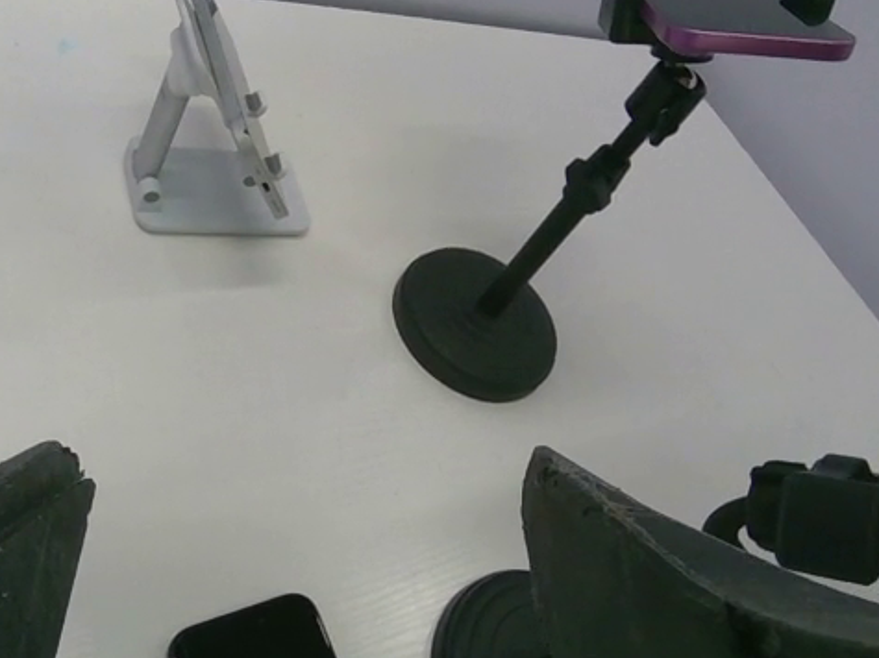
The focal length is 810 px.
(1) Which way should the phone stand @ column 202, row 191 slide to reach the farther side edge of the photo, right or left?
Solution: Right.
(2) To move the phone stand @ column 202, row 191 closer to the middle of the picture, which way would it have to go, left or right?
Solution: Right.
